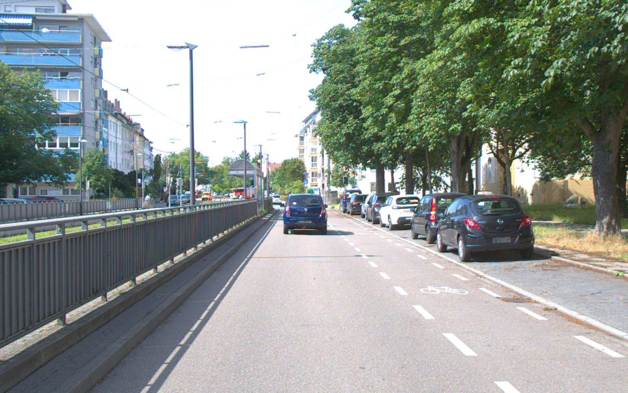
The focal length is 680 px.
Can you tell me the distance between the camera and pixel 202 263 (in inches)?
526

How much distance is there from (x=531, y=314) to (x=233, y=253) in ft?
30.2

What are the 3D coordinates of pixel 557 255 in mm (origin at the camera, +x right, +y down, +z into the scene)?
(5651, 1296, 15635)

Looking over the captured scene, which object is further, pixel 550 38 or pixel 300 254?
pixel 300 254

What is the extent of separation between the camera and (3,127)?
181 feet

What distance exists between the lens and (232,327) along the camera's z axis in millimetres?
7821

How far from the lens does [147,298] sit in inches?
357

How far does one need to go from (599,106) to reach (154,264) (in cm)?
1377

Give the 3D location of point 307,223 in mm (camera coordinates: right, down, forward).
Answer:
(-235, 955, 24811)

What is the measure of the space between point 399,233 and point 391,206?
10.2ft

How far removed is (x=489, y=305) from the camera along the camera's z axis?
9.74 metres

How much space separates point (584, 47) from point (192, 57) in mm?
8420

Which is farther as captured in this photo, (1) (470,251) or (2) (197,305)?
(1) (470,251)

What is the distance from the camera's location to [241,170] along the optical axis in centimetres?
3824

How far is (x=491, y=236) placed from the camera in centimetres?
1530

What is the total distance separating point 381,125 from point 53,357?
98.7ft

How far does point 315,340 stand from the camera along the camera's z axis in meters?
7.08

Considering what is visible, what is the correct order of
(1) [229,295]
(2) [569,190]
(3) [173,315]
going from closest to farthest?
(3) [173,315] → (1) [229,295] → (2) [569,190]

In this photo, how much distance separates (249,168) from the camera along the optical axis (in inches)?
1505

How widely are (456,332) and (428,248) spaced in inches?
459

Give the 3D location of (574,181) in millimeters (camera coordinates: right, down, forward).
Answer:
(21349, -1200, 55246)

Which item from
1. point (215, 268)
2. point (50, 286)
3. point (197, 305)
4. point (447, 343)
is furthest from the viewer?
point (215, 268)

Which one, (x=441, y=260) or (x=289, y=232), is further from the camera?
(x=289, y=232)
